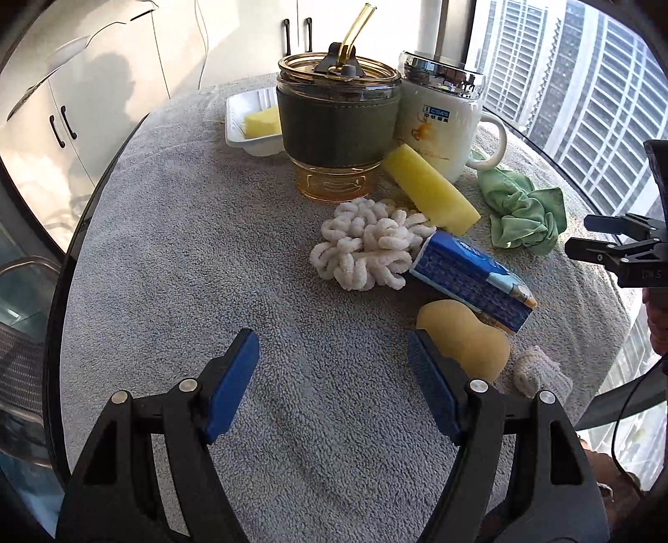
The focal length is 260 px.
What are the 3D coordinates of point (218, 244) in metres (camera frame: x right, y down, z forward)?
(-0.087, -0.018, 0.184)

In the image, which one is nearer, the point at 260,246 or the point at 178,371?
the point at 178,371

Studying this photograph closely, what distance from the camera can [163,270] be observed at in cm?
16.8

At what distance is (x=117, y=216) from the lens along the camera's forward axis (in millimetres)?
206

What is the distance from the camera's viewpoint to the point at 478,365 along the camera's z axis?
0.345 ft

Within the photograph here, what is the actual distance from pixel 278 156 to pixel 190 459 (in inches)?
10.44

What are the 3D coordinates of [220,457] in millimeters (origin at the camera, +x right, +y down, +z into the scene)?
(-60, 103, 102)

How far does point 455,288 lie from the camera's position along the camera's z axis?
12.8 centimetres

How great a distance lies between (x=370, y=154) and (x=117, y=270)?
23.0 centimetres

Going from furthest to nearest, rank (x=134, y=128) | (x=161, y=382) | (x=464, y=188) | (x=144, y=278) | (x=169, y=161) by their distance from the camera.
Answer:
(x=134, y=128)
(x=169, y=161)
(x=464, y=188)
(x=144, y=278)
(x=161, y=382)

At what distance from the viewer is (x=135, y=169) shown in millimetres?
256

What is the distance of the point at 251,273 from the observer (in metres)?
0.169

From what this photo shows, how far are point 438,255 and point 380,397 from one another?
83 mm

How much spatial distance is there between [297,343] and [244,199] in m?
0.137

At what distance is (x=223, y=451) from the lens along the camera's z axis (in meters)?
0.104

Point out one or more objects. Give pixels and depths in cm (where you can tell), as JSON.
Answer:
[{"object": "small knitted white ball", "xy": [541, 372], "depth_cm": 10.6}, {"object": "amber glass tumbler", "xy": [334, 121]}]

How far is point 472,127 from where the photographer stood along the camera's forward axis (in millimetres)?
167

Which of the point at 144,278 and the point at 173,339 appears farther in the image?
the point at 144,278
